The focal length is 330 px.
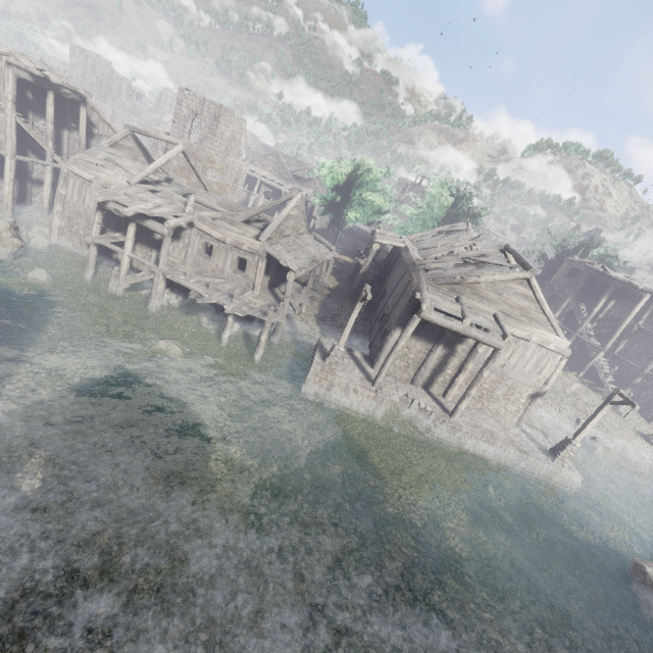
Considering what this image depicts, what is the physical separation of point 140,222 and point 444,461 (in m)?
20.5

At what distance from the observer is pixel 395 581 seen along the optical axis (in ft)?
33.3

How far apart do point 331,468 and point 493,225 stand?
72103 mm

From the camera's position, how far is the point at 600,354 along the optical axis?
90.2ft

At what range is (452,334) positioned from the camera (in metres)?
18.4

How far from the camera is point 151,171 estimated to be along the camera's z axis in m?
21.2

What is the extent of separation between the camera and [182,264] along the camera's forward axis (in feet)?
65.9

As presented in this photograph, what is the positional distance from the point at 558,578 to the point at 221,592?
12.6 metres

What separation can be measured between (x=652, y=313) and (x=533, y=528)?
939 inches

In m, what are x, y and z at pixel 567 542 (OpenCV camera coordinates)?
(10.62, 9.50, 14.37)

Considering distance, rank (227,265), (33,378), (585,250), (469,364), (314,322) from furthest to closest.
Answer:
(585,250)
(314,322)
(227,265)
(469,364)
(33,378)

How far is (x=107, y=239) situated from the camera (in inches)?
759

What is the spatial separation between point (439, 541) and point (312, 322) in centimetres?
1547

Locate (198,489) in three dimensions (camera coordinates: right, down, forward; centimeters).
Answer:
(-415, 527, 1057)

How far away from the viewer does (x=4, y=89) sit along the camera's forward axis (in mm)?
20328

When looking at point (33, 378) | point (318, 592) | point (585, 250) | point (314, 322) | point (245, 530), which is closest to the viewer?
point (318, 592)

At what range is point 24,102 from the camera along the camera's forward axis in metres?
22.9

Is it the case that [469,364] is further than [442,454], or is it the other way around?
[469,364]

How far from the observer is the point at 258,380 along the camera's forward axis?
17000mm

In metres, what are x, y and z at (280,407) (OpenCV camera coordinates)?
(-2.23, 3.90, 15.71)

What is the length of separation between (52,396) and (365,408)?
13367 millimetres

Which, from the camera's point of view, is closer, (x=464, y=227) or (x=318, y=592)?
(x=318, y=592)
